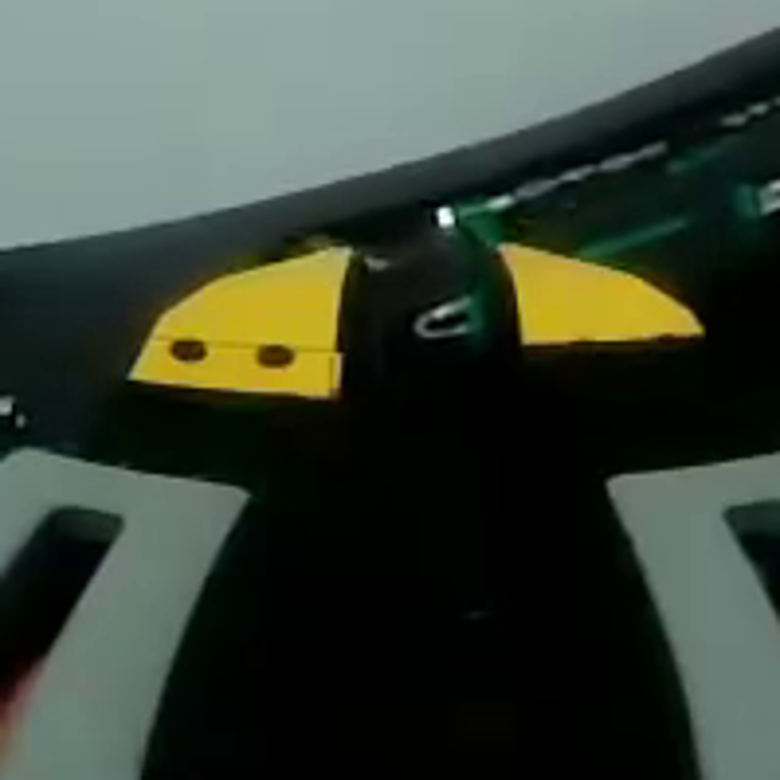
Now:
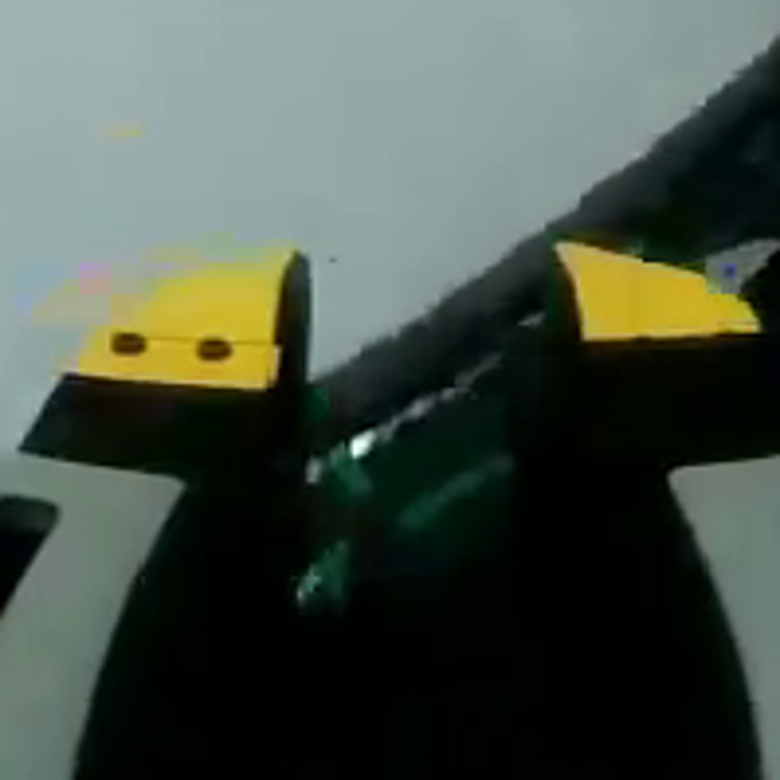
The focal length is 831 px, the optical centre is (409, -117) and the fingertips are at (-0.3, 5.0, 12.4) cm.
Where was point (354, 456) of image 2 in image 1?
[493, 211]
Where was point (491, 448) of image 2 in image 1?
[660, 218]
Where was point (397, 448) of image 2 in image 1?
[552, 204]
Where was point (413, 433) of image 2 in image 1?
[572, 192]
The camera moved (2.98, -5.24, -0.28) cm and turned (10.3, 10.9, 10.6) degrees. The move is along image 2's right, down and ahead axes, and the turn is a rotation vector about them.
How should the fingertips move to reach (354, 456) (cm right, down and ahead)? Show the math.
Same point in image 1: (493, 211)
Lens distortion: too large to triangulate
Depth ≈ 29.0 cm
Right of the camera ≈ -2.3 cm
Down from the camera ≈ 24.2 cm
From the fingertips = (right, down, depth) - fingertips = (-2.3, 24.2, 29.0) - (-0.3, 5.0, 12.4) = (-2.0, 19.2, 16.6) cm
Is that point where the fingertips would close? no
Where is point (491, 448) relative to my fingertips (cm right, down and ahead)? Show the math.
Same point in image 1: (660, 218)
Lens distortion: too large to triangulate
Depth ≈ 23.8 cm
Right of the camera ≈ 2.9 cm
Down from the camera ≈ 19.5 cm
From the fingertips = (right, down, depth) - fingertips = (2.9, 19.5, 23.8) - (-0.3, 5.0, 12.4) = (3.2, 14.5, 11.4) cm
Is that point where the fingertips would close? no
